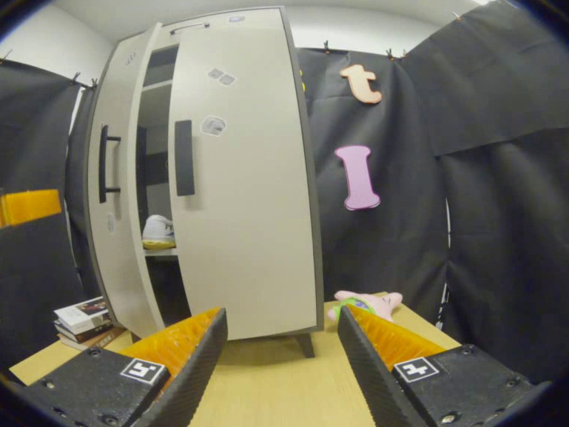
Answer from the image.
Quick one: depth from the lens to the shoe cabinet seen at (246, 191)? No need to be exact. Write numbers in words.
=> Forty-one centimetres.
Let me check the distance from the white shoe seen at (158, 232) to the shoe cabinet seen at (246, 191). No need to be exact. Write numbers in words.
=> Twenty-one centimetres.
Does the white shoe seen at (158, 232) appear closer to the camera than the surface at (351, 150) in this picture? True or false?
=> True.
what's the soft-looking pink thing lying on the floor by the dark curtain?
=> it looks like a pink plush toy with a bit of green on it.
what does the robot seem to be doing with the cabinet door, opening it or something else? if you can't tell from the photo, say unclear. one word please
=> unclear
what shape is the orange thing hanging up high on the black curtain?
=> it's shaped like a lowercase letter t.
